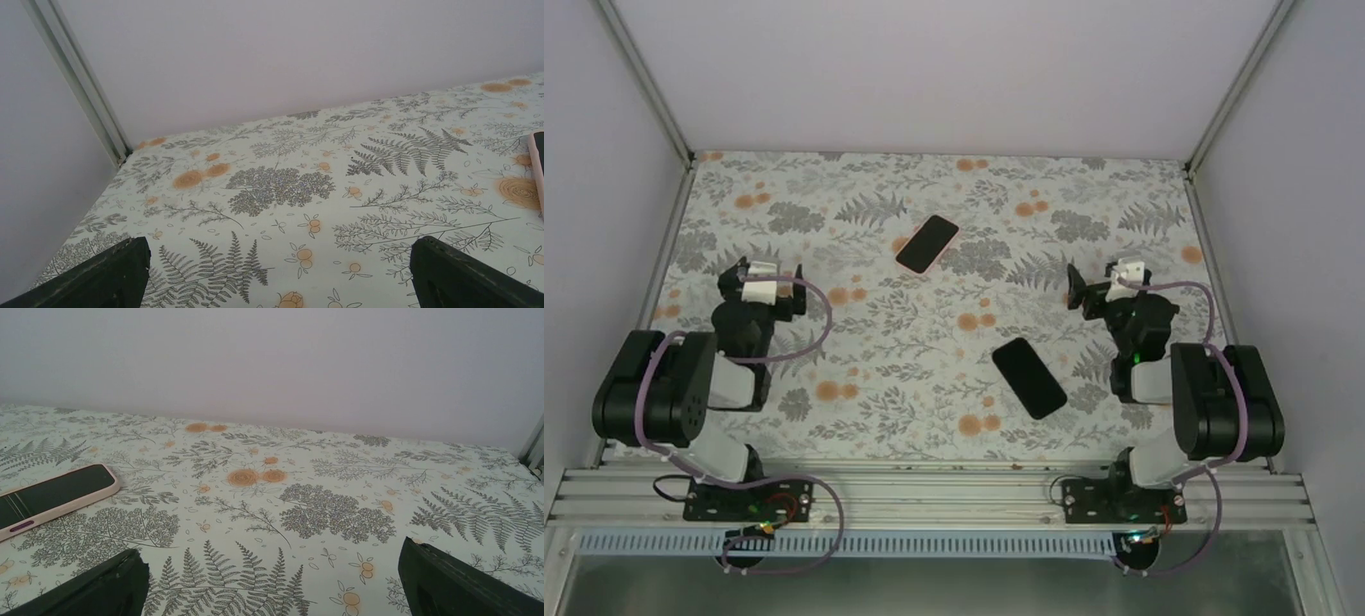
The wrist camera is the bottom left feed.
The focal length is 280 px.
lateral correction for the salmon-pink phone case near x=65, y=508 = left by 236 mm
